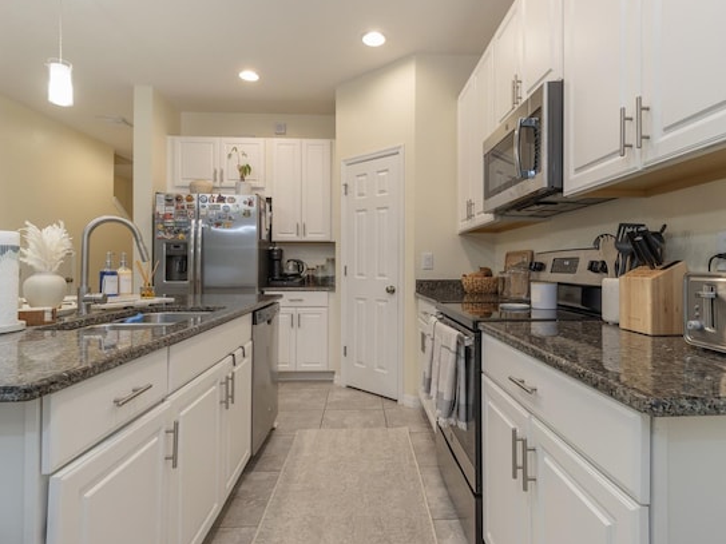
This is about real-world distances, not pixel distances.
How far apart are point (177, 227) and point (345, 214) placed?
5.07 ft

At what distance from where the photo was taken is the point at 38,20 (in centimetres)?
300

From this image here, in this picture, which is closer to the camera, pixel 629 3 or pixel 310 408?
pixel 629 3

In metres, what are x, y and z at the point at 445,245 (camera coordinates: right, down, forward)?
(0.66, -0.21, 3.22)

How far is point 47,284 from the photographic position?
142 centimetres

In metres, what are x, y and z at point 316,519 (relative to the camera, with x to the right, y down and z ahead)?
(-0.19, 1.05, 1.78)

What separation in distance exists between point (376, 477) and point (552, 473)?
1.34m

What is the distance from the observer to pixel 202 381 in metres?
1.51

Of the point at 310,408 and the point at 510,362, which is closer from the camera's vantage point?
the point at 510,362

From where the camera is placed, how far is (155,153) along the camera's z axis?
13.0 feet

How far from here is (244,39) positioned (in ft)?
10.3

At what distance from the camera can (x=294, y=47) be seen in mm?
3218

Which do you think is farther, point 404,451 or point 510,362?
point 404,451

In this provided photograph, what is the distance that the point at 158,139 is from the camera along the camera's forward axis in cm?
403

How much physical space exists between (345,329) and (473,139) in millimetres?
1974

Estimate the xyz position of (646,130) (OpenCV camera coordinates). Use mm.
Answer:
(752, -376, 1046)

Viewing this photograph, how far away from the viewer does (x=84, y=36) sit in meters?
3.19

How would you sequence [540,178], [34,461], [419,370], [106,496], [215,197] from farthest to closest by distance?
1. [215,197]
2. [419,370]
3. [540,178]
4. [106,496]
5. [34,461]

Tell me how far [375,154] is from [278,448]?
234 cm

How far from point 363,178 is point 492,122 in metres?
1.50

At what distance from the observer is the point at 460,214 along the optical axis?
304 centimetres

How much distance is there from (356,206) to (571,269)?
6.91ft

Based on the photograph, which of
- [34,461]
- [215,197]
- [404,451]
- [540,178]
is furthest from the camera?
[215,197]
